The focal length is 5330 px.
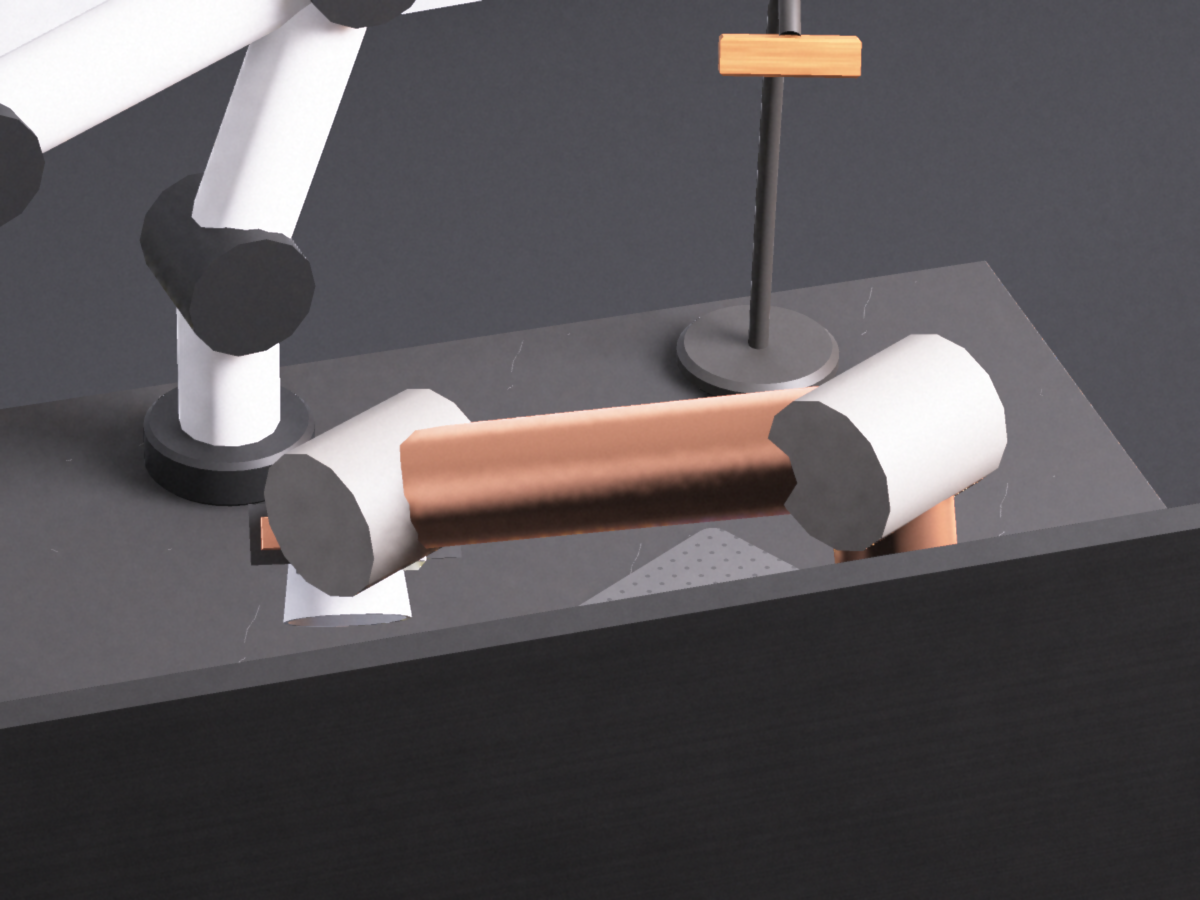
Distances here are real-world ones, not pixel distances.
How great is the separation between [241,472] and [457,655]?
1.087m

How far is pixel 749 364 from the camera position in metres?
3.705

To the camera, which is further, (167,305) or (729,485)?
(167,305)

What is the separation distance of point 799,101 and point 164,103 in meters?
0.693

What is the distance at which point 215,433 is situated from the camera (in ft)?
11.697

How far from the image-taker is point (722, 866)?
260.6 centimetres

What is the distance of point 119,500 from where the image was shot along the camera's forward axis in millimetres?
3575

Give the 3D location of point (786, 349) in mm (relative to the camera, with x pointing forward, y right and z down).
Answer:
(3722, 130, -70)

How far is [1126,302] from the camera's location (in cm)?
549.7

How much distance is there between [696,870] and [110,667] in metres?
0.892

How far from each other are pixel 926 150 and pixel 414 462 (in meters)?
2.937

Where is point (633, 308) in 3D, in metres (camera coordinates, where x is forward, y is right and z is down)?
(5.461, 0.034, -0.145)

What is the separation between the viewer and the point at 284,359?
536.2 cm

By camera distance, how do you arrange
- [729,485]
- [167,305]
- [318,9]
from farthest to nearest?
1. [167,305]
2. [318,9]
3. [729,485]

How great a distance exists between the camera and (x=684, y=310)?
12.454 feet

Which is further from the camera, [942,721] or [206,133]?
[206,133]

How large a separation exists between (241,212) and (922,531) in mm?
837

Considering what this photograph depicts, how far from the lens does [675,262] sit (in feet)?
18.173

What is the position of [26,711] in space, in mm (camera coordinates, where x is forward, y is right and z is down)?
(2435, -262, 120)

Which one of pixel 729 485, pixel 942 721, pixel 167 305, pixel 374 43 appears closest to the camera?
pixel 942 721

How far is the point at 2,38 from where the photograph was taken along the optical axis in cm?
578.7

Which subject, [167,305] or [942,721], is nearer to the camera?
[942,721]

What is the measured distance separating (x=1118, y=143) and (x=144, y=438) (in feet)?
7.766
